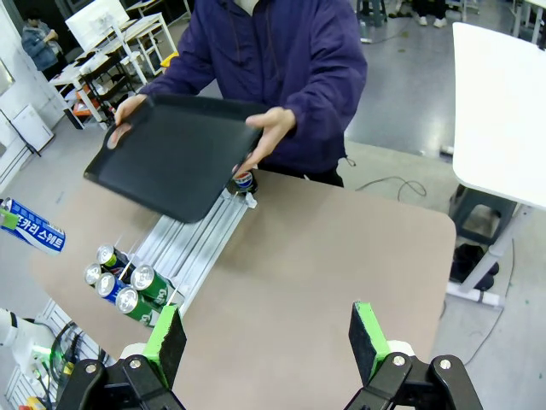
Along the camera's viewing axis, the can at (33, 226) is forty centimetres out.
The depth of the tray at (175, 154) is fifty-nine centimetres.
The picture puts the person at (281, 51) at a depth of sixty-three centimetres.
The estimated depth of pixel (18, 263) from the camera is two hundred eight centimetres.
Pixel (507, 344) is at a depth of one hundred ten centimetres.
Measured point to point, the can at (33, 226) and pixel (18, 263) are two hundred fifty-eight centimetres apart.
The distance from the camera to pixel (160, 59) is three hundred twenty-five centimetres.
